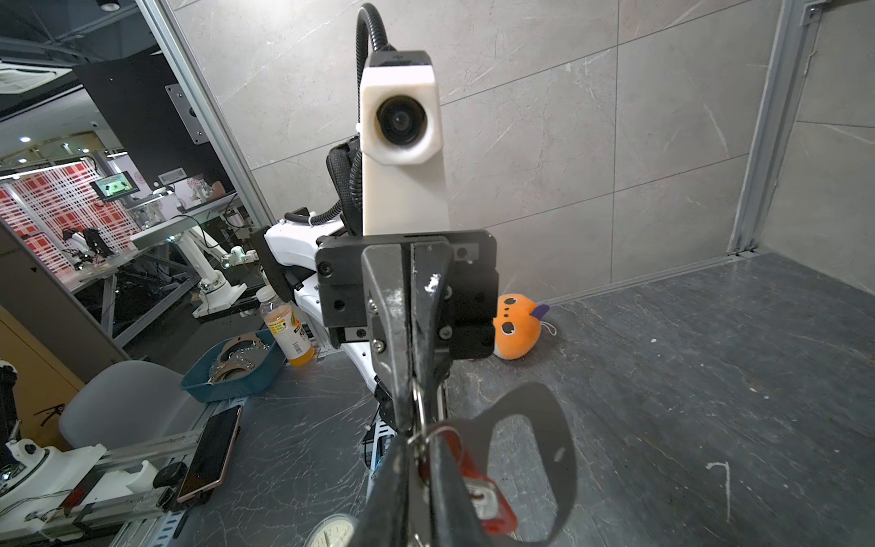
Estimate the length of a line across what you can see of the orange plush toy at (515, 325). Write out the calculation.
True size ≈ 11.6 cm
Endpoints: (505, 359), (525, 296)
Size in the image = sqrt((525 - 505)^2 + (359 - 296)^2) = 66 px
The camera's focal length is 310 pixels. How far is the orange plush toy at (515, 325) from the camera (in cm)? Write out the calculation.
Distance from the camera = focal length * true size / size in the image = 310 * 11.6 / 66 = 54.5 cm
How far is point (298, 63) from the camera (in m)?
0.555
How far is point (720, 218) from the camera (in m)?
0.693
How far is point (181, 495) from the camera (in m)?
0.518
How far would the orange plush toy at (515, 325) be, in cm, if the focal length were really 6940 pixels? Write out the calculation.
Distance from the camera = focal length * true size / size in the image = 6940 * 11.6 / 66 = 1219.8 cm
